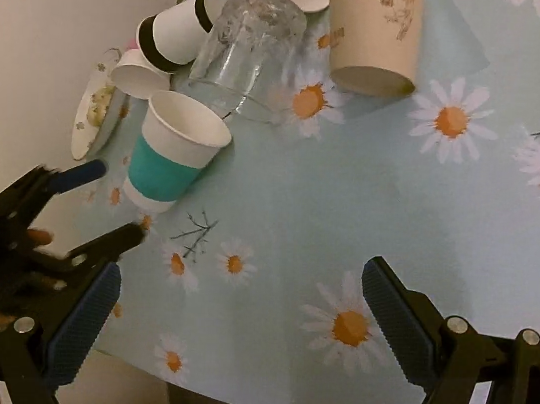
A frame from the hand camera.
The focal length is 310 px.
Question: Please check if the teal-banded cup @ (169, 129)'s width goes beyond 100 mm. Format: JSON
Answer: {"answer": false}

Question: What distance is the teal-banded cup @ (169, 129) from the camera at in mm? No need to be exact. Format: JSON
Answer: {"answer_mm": 218}

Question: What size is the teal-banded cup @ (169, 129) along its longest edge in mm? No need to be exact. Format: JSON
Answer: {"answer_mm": 108}

